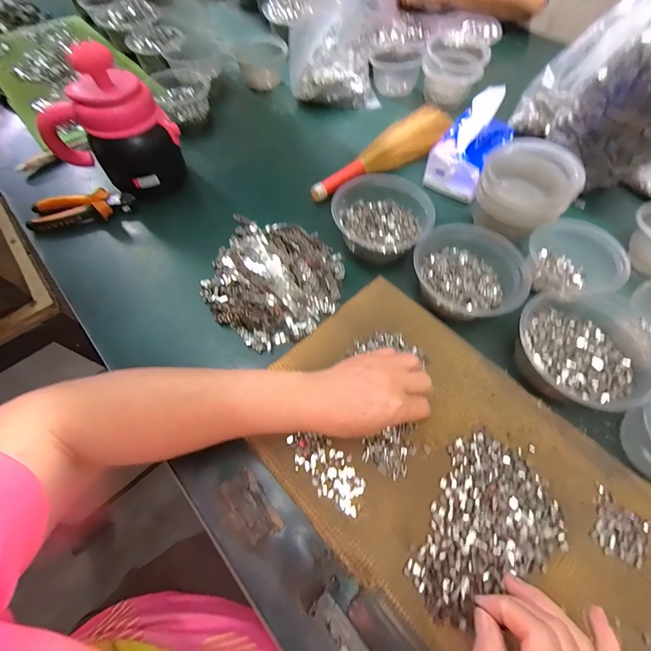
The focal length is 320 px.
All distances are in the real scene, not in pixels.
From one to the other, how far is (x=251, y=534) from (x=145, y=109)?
1.889 feet

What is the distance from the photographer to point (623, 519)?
0.298 meters

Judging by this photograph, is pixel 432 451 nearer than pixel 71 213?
Yes

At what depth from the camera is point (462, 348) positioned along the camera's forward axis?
1.300 feet

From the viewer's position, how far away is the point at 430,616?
0.265m

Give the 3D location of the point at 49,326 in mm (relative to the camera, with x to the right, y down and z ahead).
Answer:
(-372, 1, 428)

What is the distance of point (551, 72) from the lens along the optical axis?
1.753 ft

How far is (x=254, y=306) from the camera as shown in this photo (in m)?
0.393

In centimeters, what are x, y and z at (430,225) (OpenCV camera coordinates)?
(13.7, -13.0, 41.5)

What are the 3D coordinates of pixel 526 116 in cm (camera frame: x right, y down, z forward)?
(37.0, -38.5, 58.5)

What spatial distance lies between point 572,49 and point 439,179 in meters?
0.299

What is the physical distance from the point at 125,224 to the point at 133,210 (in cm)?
2.5

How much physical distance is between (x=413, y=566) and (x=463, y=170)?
0.517 metres

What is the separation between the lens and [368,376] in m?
0.290

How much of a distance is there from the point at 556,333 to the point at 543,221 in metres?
0.158

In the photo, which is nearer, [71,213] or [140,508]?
[71,213]

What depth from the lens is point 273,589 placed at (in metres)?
0.280

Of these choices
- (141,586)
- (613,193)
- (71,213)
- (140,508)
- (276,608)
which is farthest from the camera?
(140,508)

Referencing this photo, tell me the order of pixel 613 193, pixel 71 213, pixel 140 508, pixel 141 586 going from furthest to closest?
pixel 140 508
pixel 613 193
pixel 71 213
pixel 141 586

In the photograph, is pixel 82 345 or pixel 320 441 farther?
pixel 82 345

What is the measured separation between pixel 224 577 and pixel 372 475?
9.55 inches

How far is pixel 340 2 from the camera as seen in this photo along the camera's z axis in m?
0.562

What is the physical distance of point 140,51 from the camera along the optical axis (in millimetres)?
613
